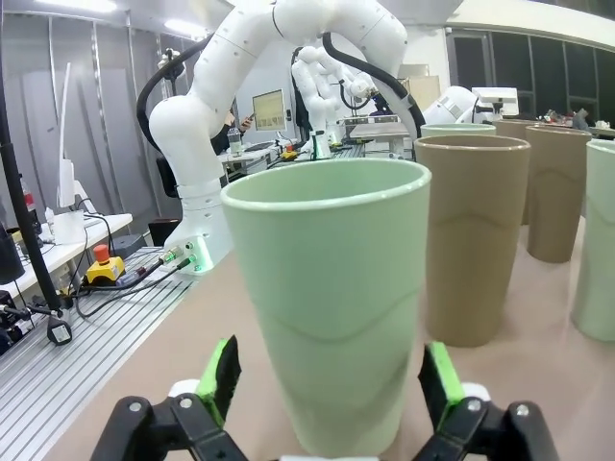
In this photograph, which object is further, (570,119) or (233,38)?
(570,119)

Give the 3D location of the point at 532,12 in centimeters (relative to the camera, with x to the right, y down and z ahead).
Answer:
(393.0, -394.2, 409.6)

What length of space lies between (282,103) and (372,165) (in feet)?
10.349

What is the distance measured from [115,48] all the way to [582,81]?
739.5 cm

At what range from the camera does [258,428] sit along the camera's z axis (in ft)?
0.693

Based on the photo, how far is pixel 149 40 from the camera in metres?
3.953

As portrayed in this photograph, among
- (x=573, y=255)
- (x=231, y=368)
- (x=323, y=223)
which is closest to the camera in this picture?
(x=323, y=223)

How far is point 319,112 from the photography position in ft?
7.448

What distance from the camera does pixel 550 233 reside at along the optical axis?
0.344 meters

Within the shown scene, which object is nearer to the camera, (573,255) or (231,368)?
(231,368)

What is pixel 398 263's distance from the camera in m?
0.120

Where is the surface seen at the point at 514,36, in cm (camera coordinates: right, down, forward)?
(364.4, -355.6, 450.4)

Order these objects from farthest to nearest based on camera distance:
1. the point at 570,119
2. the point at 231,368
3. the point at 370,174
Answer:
the point at 570,119 > the point at 370,174 > the point at 231,368

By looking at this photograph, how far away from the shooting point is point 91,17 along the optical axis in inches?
109.54

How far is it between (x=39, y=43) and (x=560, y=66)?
7585 millimetres

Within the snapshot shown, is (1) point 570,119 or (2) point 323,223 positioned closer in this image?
(2) point 323,223

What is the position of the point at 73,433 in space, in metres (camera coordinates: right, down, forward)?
(-0.186, 0.155, 0.201)

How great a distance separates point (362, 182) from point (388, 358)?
0.265ft

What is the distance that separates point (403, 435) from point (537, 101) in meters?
6.668

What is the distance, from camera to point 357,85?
2.191m

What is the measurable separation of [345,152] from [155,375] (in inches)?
95.96

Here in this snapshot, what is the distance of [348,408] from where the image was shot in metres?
0.146

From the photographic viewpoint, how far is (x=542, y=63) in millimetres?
4495
